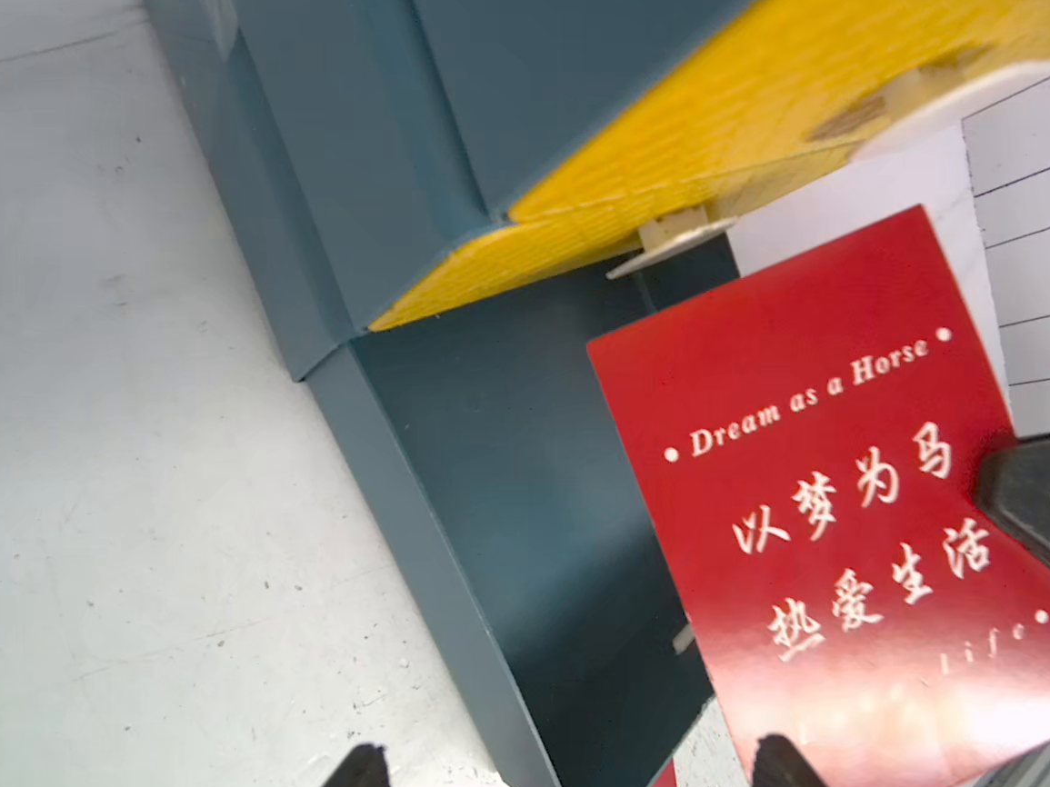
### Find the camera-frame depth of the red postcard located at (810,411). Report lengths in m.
about 0.155 m

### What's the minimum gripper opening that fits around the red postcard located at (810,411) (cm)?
about 8.0 cm

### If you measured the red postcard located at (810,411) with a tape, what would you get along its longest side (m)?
about 0.132 m

